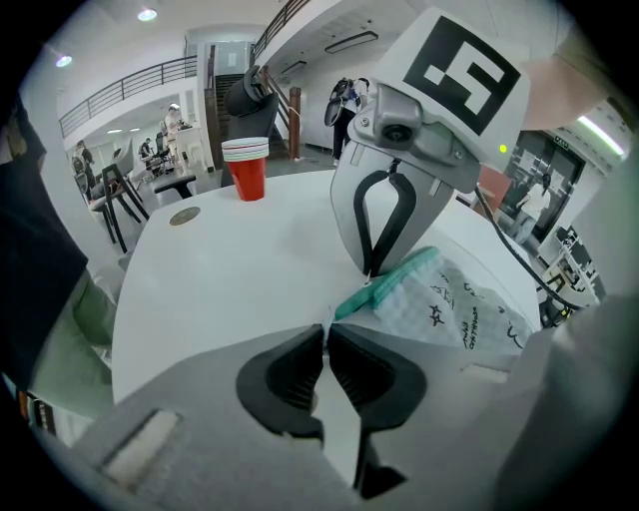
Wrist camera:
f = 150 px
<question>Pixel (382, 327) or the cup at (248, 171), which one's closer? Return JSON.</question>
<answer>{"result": "pixel (382, 327)"}</answer>
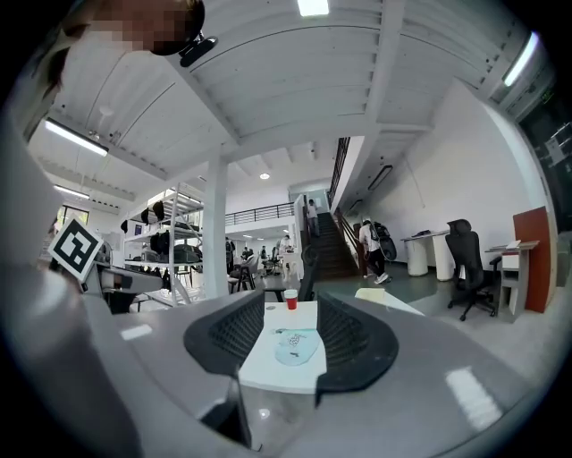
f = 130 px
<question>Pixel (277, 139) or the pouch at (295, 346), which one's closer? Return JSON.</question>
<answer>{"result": "pouch at (295, 346)"}</answer>
